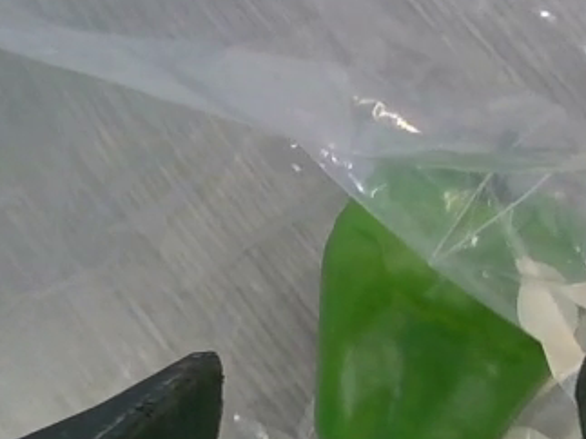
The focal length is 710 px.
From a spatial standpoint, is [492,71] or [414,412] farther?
[492,71]

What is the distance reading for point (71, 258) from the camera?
261 millimetres

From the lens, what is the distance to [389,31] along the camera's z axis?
25.1 centimetres

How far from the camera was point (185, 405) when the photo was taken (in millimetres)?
131

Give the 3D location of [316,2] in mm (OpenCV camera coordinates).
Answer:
(9, -76, 260)

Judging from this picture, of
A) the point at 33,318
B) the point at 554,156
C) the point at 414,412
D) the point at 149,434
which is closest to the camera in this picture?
the point at 149,434

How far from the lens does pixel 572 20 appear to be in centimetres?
23.7

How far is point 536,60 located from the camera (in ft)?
0.779

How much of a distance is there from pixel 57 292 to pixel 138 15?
103 mm

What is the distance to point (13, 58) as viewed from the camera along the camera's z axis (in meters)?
0.282

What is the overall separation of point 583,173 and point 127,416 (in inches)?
6.83

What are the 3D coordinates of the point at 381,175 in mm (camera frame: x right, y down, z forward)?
(30, -15, 240)

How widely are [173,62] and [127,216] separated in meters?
0.057

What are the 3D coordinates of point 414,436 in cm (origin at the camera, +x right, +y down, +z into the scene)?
(3.0, 5.4, 17.1)

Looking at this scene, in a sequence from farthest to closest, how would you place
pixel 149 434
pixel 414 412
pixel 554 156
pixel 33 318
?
pixel 33 318 → pixel 554 156 → pixel 414 412 → pixel 149 434

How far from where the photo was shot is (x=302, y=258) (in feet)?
0.796

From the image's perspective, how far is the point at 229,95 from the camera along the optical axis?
26.0 cm

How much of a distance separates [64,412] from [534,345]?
0.163 meters

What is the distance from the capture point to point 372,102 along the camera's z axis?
248 mm

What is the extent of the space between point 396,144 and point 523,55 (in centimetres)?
5.3

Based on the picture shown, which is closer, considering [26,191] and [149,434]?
[149,434]

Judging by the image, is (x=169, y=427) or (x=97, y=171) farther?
(x=97, y=171)
